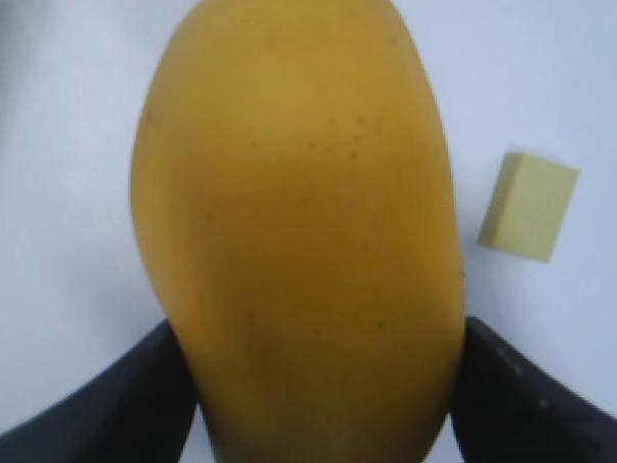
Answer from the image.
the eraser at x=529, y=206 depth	16.3 centimeters
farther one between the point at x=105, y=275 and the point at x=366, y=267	the point at x=105, y=275
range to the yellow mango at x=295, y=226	7.5 centimeters
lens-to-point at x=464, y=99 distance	16.6 centimeters
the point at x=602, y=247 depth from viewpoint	18.1 centimeters
